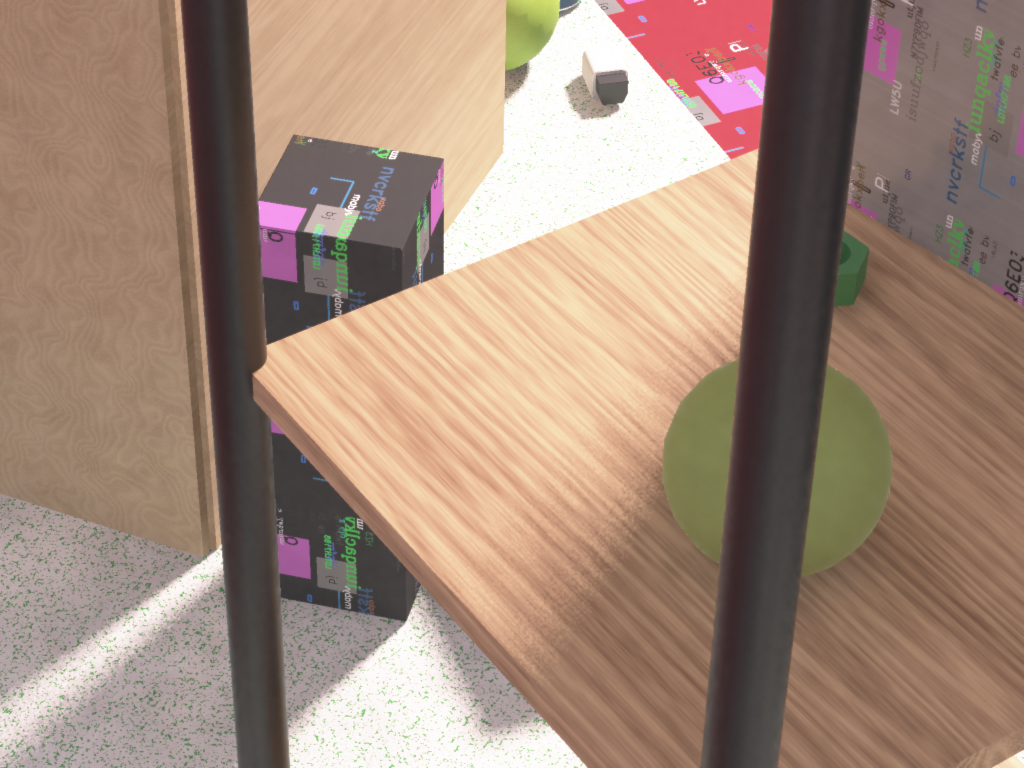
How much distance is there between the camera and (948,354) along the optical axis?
0.870m

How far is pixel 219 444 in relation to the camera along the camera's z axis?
34.57 inches

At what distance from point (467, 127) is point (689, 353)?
0.576 meters

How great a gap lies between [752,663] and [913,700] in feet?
0.448

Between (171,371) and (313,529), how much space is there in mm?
94

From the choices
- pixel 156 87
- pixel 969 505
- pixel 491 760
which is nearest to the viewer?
pixel 969 505

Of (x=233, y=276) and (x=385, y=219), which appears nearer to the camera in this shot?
(x=233, y=276)

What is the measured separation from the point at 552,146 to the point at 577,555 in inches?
28.58

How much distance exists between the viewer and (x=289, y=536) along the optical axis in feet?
3.926

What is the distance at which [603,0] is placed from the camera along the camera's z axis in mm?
3346

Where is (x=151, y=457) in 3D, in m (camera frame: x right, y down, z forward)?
(-0.164, 0.033, 1.215)

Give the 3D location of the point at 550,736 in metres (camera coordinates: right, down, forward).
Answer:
(0.017, 0.153, 1.164)

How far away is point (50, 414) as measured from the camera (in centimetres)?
122.5

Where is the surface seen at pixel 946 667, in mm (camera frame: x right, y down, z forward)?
(124, 81, 763)

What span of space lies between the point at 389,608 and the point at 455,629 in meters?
0.031

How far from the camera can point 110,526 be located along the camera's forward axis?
1.257 m

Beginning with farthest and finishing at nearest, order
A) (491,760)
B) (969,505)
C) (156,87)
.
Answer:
(491,760)
(156,87)
(969,505)

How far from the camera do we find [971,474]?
826 mm

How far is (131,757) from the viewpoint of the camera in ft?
3.775

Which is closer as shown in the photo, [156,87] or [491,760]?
[156,87]

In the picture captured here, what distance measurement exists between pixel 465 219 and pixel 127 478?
0.965 ft

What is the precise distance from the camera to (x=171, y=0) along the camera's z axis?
3.453 feet

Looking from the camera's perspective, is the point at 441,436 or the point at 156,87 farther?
the point at 156,87
